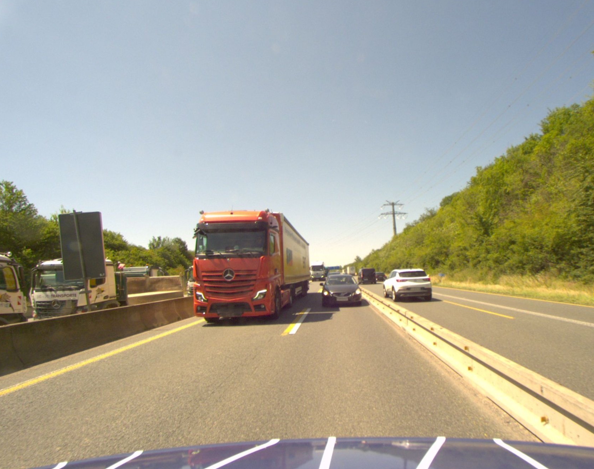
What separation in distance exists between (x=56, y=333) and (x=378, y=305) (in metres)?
9.98

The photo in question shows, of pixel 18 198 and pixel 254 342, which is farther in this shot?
pixel 18 198

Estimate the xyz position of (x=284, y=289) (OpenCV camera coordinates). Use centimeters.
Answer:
(-46, 251, 1450)

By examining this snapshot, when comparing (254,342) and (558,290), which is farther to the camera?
(558,290)

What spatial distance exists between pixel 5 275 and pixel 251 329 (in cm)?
770

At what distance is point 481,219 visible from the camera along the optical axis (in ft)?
88.4

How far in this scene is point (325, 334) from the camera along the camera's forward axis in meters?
8.43

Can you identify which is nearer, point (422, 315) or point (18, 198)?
point (422, 315)

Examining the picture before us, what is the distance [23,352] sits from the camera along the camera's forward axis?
21.7 ft

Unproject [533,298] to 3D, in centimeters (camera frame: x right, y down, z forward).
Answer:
(1147, 304, 1412)

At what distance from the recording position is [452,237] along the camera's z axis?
35.8 metres

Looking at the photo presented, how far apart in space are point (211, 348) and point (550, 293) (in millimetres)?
15139

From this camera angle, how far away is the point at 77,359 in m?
7.38

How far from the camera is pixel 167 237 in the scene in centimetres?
7290

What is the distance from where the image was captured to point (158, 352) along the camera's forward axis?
24.8 feet

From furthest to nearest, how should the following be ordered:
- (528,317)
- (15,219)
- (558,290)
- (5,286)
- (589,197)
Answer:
(15,219), (558,290), (589,197), (5,286), (528,317)

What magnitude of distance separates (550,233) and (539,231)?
22.2 inches

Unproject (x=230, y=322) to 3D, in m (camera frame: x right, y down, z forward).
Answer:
(-2.34, 3.22, 11.67)

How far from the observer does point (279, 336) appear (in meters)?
8.50

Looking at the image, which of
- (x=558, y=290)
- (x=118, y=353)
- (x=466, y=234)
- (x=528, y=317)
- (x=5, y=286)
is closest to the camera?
(x=118, y=353)

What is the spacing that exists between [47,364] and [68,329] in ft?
3.23

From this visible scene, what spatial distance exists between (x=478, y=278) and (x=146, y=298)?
24322 mm

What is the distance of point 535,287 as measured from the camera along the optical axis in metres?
16.4
